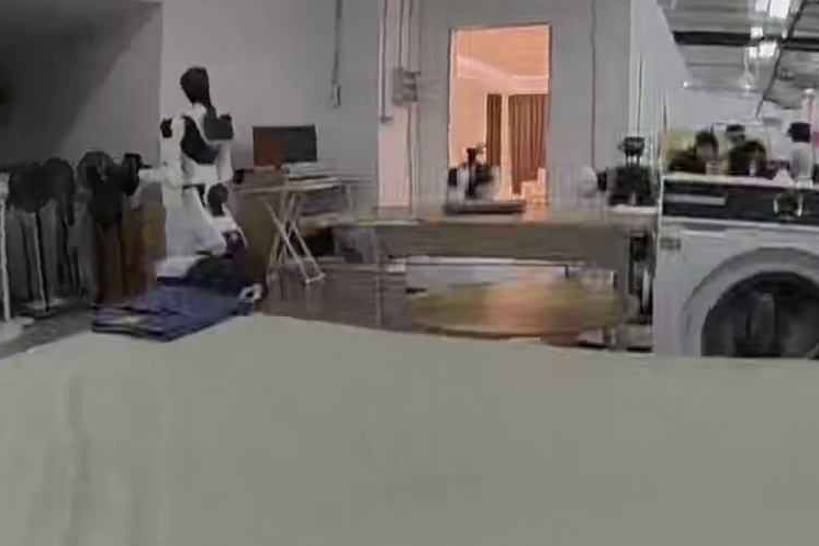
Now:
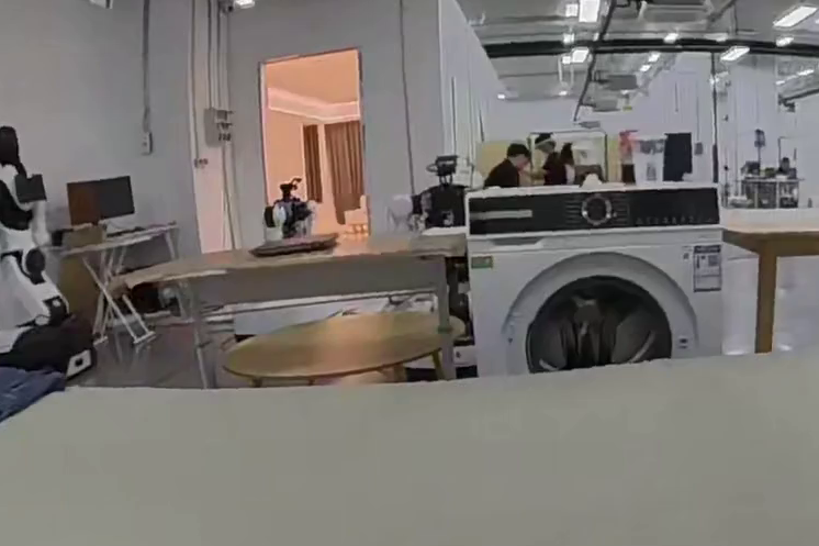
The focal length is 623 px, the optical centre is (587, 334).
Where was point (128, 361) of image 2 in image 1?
[299, 299]
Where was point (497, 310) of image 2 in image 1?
[680, 293]
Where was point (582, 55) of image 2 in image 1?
[769, 50]
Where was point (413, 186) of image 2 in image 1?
[596, 163]
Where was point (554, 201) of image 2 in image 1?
[747, 192]
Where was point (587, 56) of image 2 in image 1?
[775, 51]
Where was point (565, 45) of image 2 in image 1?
[753, 39]
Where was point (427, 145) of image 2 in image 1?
[612, 125]
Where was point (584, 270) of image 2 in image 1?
[768, 264]
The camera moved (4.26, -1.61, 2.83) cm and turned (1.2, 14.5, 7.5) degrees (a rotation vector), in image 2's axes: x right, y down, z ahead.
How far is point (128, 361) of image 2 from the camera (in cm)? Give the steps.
Same point in image 1: (299, 299)
Lens distortion: too large to triangulate
Depth ≈ 336.1 cm
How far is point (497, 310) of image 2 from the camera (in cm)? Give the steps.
Same point in image 1: (680, 293)
Lens distortion: small
With the camera's turn undone = (680, 293) rotated by (-1.2, -14.5, -7.5) degrees = (517, 305)
Disparity in x = 517 - 497 = 20 px
Pixels from centre = 517 - 587 = -70 px
Depth = (focal length * move right - pixels from centre * move ahead) / disparity = (623 * 4.26 - (-70) * 2.83) / 20 = (2653.98 - (-198.1)) / 20 = 2852.08 / 20 = 142.6 cm
